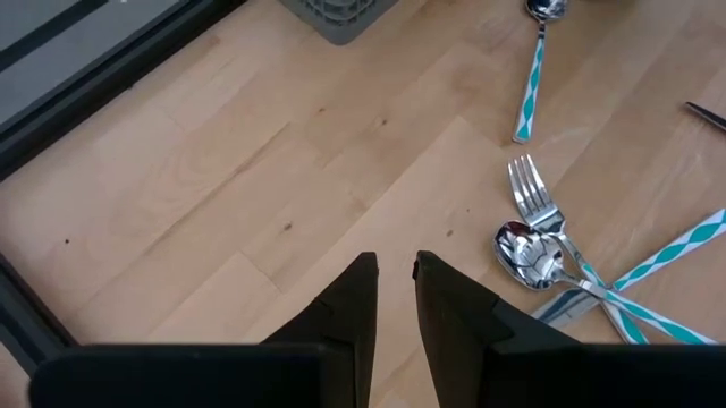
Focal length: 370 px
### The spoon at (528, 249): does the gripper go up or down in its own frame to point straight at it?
Down

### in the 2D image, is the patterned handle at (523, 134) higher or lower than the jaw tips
Higher

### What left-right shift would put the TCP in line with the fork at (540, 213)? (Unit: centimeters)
Right by 11.9 cm

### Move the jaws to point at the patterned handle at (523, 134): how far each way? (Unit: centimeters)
Right by 11.6 cm, up by 1.1 cm

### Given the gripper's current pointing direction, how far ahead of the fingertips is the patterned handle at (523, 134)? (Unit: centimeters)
About 20.2 cm

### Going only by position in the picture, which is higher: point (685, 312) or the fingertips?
The fingertips

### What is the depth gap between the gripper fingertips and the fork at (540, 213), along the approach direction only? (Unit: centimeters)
About 15.8 cm

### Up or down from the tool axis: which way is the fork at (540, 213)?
Down

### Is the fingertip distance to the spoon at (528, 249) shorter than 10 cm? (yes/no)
No

